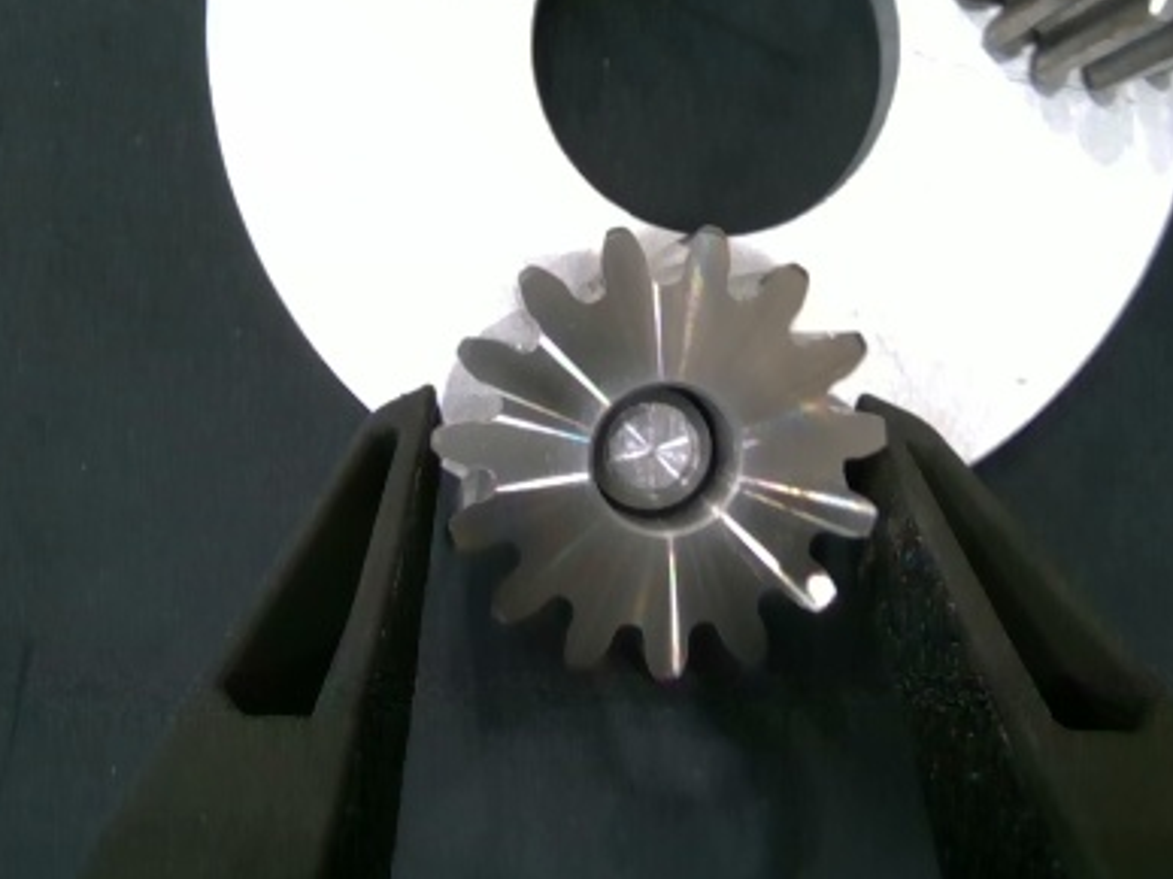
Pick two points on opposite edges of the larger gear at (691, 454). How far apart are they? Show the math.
True span ≈ 4.8 cm
Edge pixels: (441, 454), (871, 454)
Span in pixels = 871 − 441 = 430 px
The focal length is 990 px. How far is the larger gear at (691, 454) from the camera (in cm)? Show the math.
Depth = focal length × true span / span in pixels = 990 × 4.8 / 430 = 11.1 cm
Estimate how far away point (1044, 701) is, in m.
0.087
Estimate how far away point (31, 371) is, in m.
0.146
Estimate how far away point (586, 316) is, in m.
0.107
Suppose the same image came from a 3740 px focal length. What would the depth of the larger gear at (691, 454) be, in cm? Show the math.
Depth = focal length × true span / span in pixels = 3740 × 4.8 / 430 = 41.7 cm
